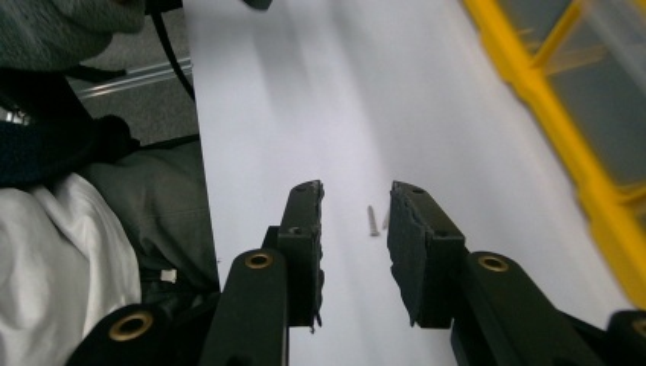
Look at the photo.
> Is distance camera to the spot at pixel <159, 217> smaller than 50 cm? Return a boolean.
true
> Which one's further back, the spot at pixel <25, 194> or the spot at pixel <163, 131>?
spot at pixel <163, 131>
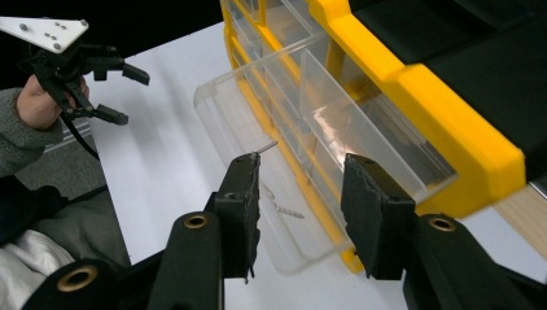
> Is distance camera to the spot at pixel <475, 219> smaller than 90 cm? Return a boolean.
true
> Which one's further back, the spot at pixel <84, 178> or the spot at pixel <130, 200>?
spot at pixel <84, 178>
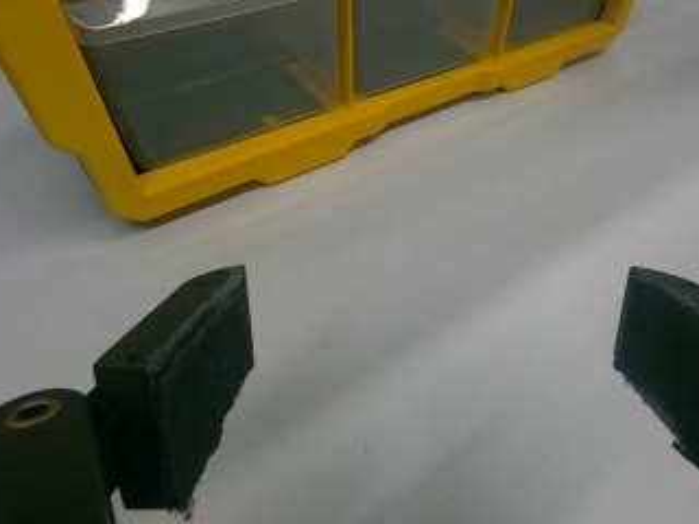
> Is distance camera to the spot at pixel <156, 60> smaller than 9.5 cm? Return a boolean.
false
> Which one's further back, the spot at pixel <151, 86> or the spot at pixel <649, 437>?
spot at pixel <151, 86>
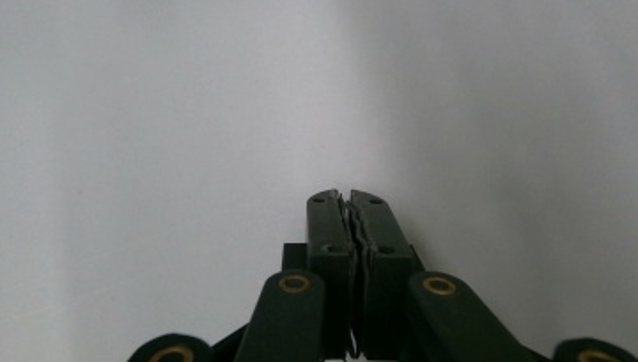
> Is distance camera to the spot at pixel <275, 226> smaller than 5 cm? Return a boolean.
false
